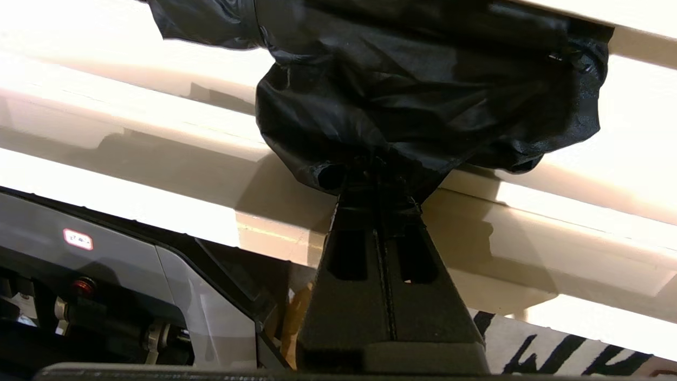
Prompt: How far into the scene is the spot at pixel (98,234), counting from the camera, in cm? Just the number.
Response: 39.2

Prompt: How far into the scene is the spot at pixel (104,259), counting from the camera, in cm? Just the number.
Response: 41.2

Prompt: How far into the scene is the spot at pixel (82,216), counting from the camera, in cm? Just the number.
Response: 38.5

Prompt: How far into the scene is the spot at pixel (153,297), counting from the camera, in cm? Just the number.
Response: 43.6

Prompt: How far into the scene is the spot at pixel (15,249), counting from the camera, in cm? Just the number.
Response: 42.8

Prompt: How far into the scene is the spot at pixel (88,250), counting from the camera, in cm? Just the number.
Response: 40.8

